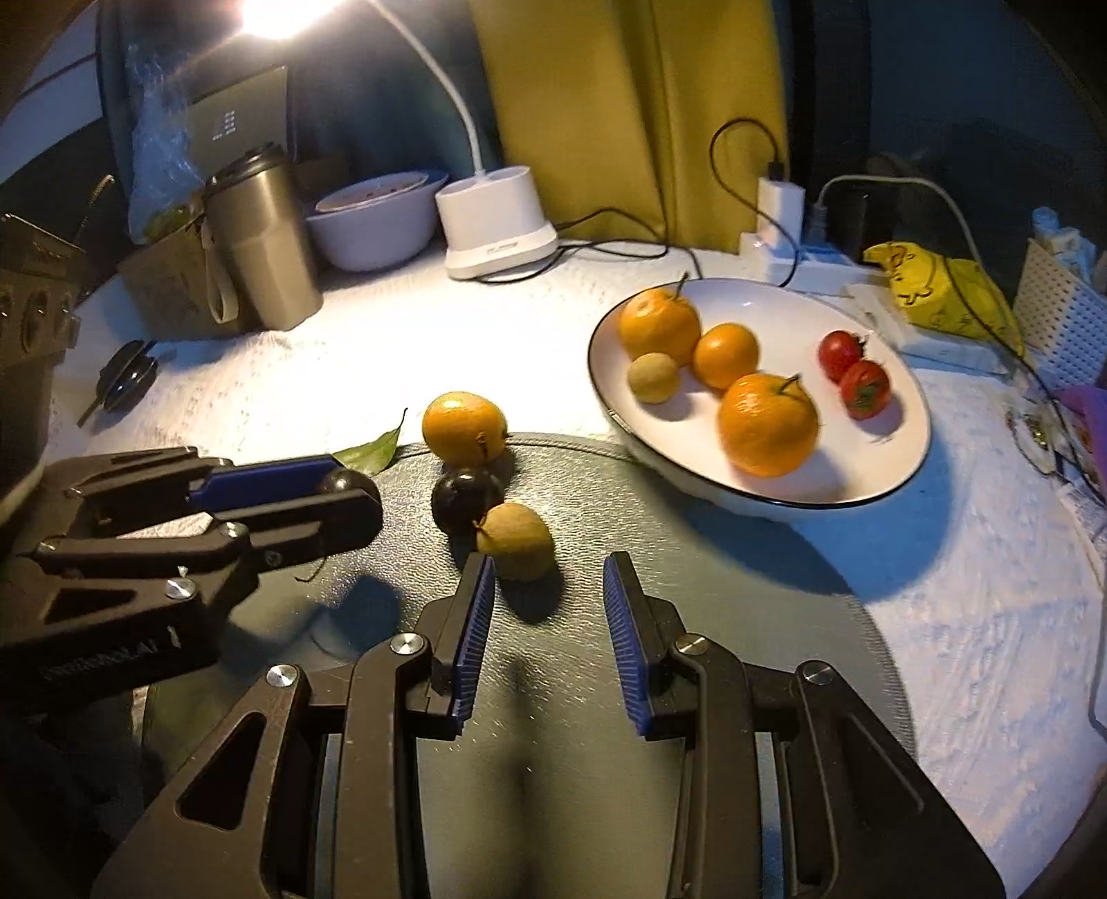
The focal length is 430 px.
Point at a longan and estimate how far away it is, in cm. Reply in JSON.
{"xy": [517, 540], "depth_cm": 13.7}
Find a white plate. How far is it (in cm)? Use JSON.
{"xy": [892, 443], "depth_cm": 15.5}
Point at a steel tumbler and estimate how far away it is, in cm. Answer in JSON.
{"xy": [263, 246], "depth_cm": 26.0}
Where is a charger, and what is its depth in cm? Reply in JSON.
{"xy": [778, 208], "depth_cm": 26.1}
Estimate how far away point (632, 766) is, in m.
0.10
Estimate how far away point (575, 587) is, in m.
0.14
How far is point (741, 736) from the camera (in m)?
0.05
